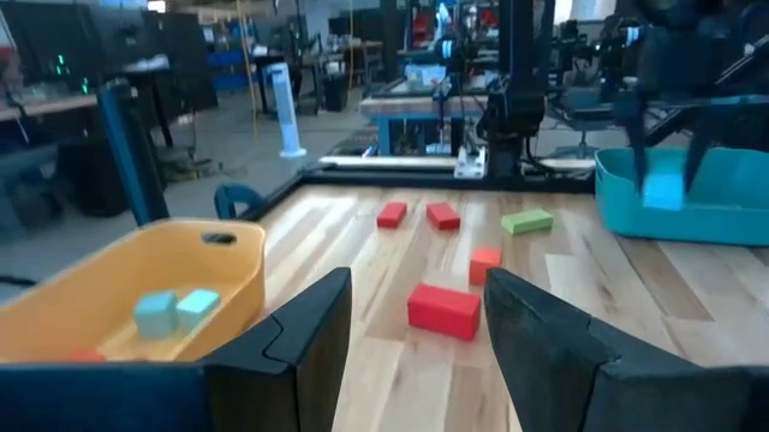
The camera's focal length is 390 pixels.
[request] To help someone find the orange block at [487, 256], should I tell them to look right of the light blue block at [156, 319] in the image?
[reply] yes
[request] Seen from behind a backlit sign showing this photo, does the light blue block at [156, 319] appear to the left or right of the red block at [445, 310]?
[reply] right
